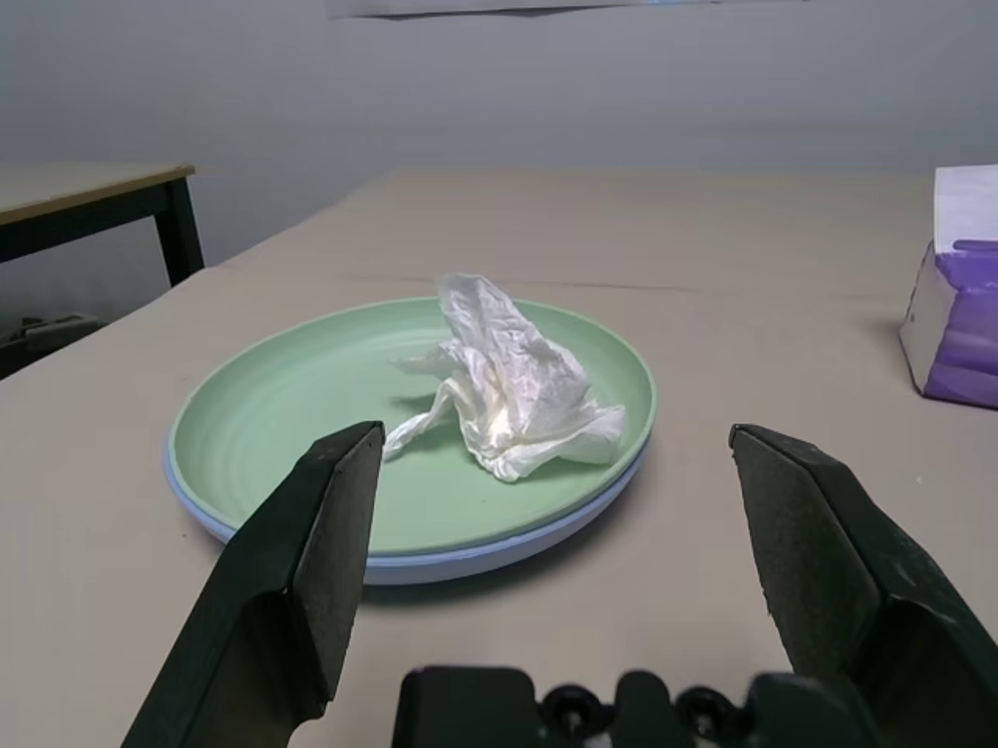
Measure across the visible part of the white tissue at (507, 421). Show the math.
Physical size ≈ 5.8 cm
Endpoints: (497, 477), (526, 319)
Apparent size = √((526 − 497)² + (477 − 319)²) = 161 px
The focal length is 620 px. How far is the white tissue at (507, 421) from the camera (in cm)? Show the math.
Distance from the camera = focal length × physical size / apparent size = 620 × 5.8 / 161 = 22.3 cm
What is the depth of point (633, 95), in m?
1.230
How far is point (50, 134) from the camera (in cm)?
141.8
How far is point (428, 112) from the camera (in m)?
1.293
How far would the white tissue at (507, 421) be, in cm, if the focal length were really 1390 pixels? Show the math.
Distance from the camera = focal length × physical size / apparent size = 1390 × 5.8 / 161 = 50.1 cm
